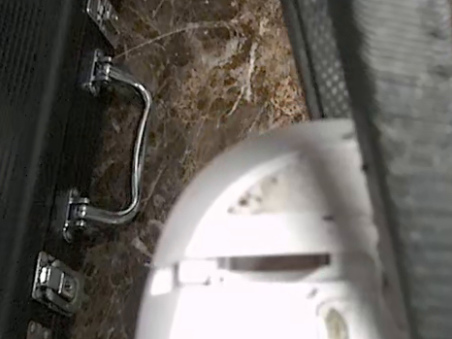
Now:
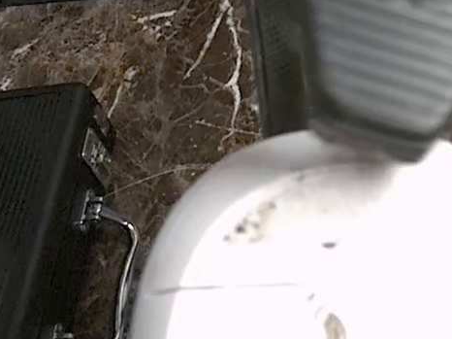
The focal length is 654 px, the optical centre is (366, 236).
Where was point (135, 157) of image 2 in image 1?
[144, 15]
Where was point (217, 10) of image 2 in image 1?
out of view
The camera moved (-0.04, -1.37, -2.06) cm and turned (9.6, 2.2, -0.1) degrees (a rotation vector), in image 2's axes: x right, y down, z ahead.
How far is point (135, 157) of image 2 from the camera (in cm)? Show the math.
Match in image 1: (144, 15)
Lens distortion: small, but non-square pixels can throw off triangulation
Depth by eye ≈ 55.1 cm
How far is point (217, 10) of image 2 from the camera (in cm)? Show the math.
Match in image 1: out of view, so can't triangulate
Depth by eye ≈ 63.5 cm
